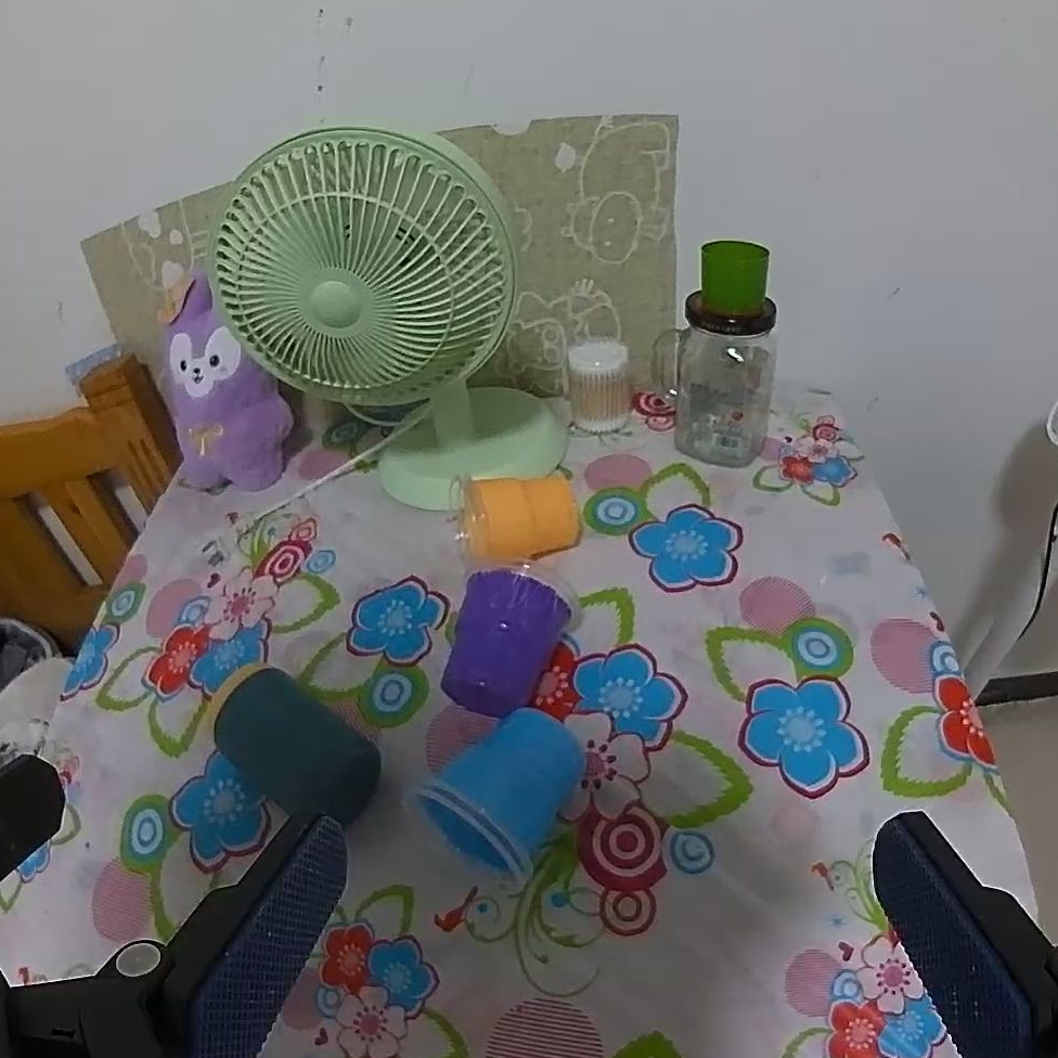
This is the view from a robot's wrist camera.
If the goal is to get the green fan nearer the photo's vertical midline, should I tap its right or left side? Left.
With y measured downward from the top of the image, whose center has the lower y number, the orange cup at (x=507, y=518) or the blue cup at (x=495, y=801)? The orange cup.
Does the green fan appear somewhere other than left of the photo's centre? No.
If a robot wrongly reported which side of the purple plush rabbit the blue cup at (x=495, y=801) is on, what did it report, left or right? Left.
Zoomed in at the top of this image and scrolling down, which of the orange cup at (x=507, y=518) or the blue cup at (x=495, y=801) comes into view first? The orange cup.
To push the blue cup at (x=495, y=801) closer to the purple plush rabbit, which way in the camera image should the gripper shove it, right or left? Left.
